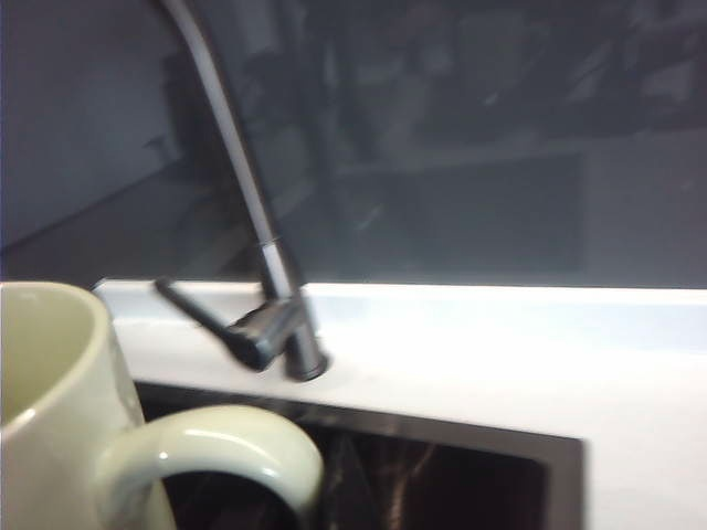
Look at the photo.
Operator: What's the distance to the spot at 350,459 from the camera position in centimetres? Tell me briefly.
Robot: Maybe 8.7 centimeters.
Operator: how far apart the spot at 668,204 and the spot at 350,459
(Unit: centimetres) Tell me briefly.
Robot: Somewhere around 38.5 centimeters.
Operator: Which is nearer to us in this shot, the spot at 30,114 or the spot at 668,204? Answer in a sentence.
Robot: It looks like the spot at 668,204 is nearer.
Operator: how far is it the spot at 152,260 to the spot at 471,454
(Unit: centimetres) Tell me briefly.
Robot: About 42.7 centimeters, straight-line.
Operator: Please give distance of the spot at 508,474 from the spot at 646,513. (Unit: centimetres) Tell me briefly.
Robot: Estimated: 8.2 centimeters.
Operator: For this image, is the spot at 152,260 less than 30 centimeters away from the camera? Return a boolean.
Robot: false
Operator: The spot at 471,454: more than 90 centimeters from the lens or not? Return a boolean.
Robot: false
